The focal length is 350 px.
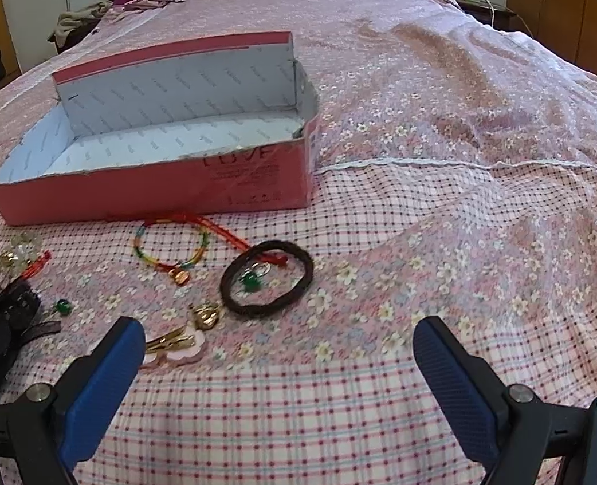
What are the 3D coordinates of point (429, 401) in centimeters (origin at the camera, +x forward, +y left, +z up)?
(13.0, -5.6, -6.7)

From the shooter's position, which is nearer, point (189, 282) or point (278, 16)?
point (189, 282)

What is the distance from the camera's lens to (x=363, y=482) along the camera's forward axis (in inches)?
4.37

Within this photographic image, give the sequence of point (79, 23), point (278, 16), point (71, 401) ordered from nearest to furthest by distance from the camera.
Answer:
point (71, 401) → point (278, 16) → point (79, 23)

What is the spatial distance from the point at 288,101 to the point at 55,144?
0.259 m

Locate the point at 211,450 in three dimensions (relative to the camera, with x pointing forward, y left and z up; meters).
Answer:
(0.120, 0.033, -0.083)

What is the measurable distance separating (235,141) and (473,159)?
0.693 ft

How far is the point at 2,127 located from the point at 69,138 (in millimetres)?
250

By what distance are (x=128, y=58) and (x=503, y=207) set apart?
0.360m

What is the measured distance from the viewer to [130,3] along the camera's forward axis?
45.24 inches

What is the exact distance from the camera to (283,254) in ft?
0.667

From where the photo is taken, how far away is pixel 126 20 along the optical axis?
3.620ft

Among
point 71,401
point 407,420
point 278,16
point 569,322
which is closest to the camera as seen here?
point 71,401

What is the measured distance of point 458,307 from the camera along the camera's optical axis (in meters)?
0.154

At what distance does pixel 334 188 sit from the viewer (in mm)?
245

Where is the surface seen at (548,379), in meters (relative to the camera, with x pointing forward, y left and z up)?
(0.133, -0.125, -0.070)

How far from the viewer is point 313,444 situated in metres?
0.121

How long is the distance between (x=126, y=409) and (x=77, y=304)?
0.083 m

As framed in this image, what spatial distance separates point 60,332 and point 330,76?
379 millimetres

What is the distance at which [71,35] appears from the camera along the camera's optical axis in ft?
4.364

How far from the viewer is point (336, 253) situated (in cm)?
20.2

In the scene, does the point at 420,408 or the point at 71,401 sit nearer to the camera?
the point at 71,401

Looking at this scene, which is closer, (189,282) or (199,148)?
(189,282)
